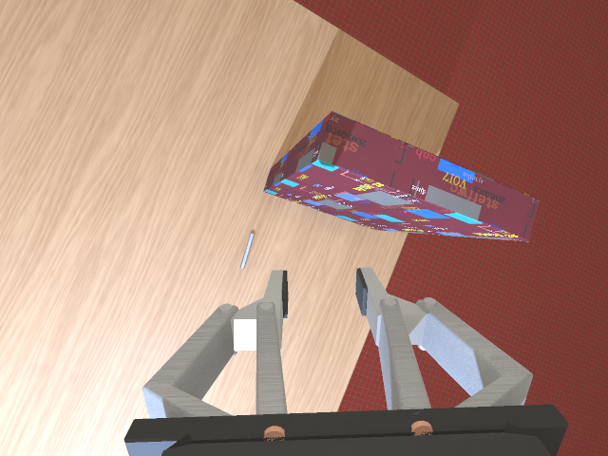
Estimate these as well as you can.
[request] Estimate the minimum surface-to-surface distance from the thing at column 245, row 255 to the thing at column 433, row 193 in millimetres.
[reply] approx. 56 millimeters
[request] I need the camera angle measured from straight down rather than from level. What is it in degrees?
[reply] approx. 15°
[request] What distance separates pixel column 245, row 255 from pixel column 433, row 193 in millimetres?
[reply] approx. 266 millimeters
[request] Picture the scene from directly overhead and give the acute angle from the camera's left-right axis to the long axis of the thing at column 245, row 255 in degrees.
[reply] approx. 73°
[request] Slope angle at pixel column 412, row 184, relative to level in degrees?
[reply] approx. 0°
